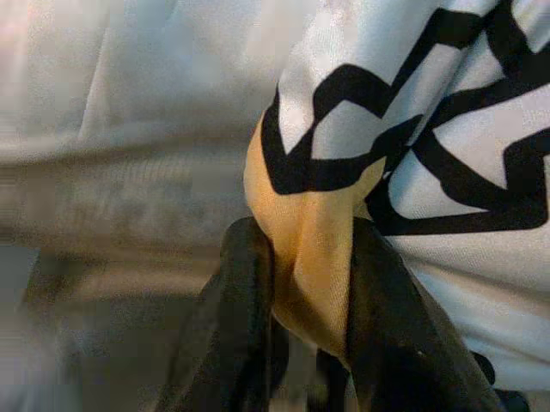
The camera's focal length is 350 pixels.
From the lens, the spot at pixel <525, 216> is about 2.8 inches away.
Looking through the camera, the spot at pixel <285, 194> is about 2.9 inches away.
The z-distance from the camera to the spot at pixel <366, 53> is 2.6 inches.
